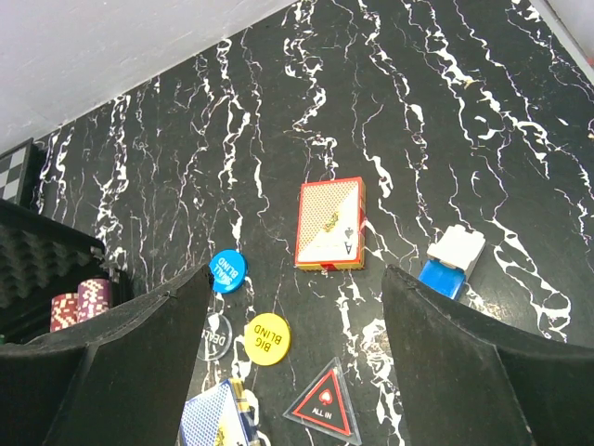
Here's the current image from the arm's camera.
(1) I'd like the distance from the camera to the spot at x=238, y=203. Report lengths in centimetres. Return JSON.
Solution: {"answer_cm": 44.8}
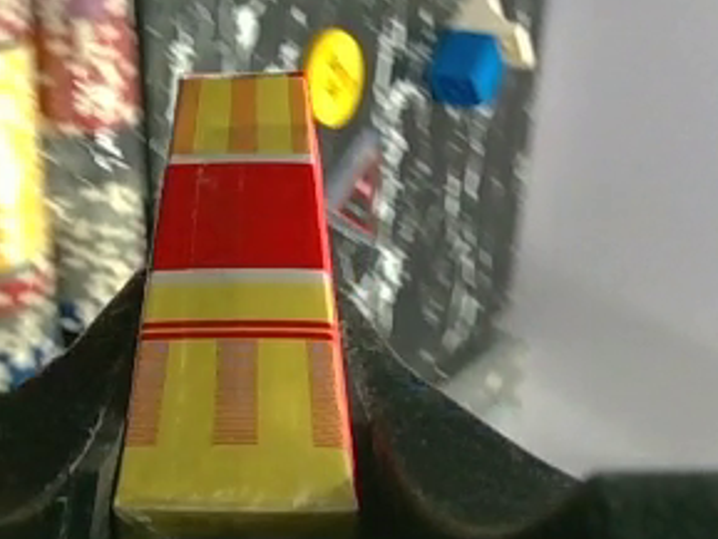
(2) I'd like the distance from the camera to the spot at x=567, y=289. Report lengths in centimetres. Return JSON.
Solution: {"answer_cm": 87.7}
